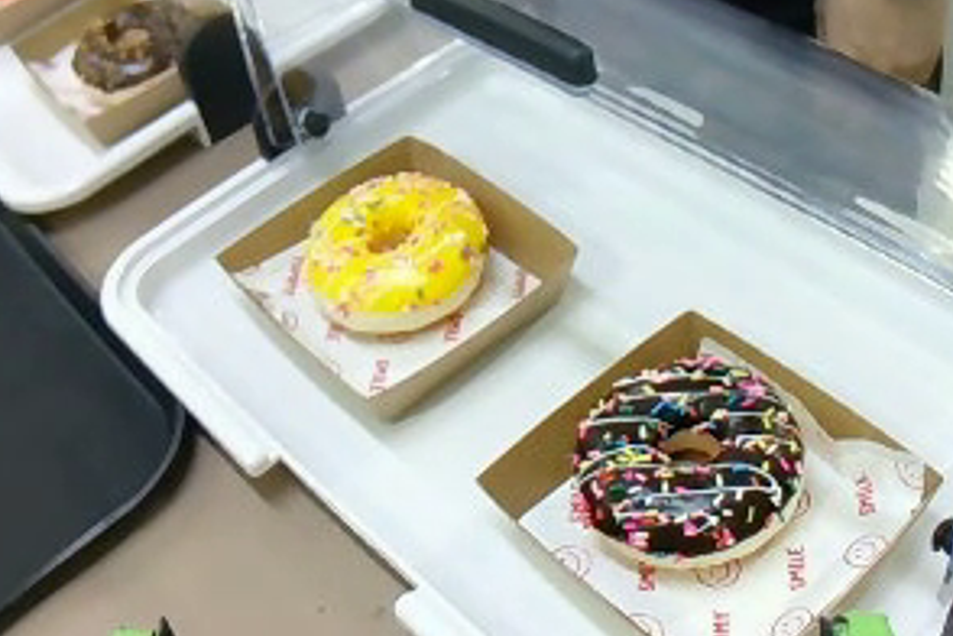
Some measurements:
A bar sliding in from the right side of the image would reach which one last, the yellow donut seen at <397, 254> or the sprinkled chocolate donut seen at <692, 449>?
the yellow donut
Suppose the yellow donut seen at <397, 254> is to be moved into the sprinkled chocolate donut seen at <692, 449>'s column of the photo. Is the needed shift toward the right?
yes
Turn the image a quarter turn anticlockwise: which of the sprinkled chocolate donut seen at <692, 449> or the yellow donut seen at <397, 254> is then nearer the right-hand edge?
the sprinkled chocolate donut
If the photo were a map with north at the top, would the sprinkled chocolate donut seen at <692, 449> be south of the yellow donut seen at <397, 254>?
yes
